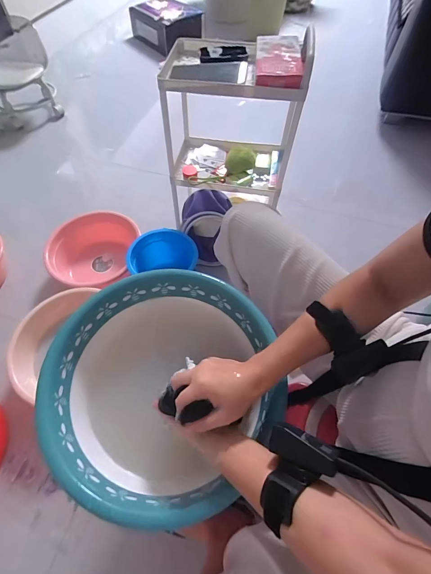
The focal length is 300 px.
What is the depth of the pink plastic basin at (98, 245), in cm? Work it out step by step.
Opposite edges: (49, 238), (136, 238)
Real size ≈ 29.0 cm
Size in the image = 136 - 49 = 87 px
Distance = focal length × real size / size in the image = 300 × 29.0 / 87 = 100.0 cm
